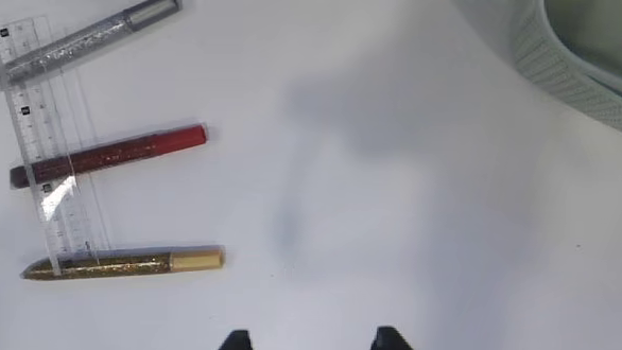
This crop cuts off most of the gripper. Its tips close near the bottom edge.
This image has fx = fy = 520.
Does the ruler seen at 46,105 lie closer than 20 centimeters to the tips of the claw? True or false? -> false
